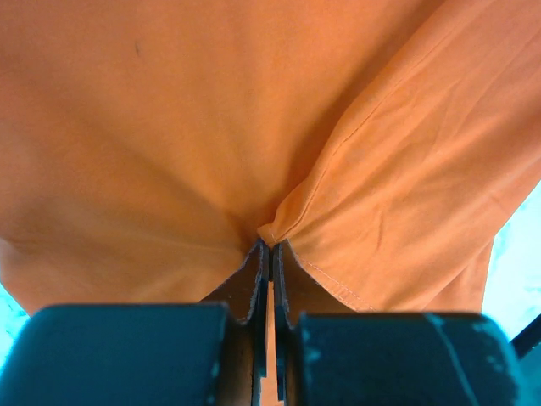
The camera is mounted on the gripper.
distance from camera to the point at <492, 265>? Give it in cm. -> Somewhere near 21.9 centimeters.
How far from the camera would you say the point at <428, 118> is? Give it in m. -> 0.146 meters or so.
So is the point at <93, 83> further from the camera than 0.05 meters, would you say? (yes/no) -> Yes
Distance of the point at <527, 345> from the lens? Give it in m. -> Estimated at 0.291 meters.
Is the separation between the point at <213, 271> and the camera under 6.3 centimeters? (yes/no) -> No
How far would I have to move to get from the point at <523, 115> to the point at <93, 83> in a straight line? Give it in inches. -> That's roughly 7.3 inches.
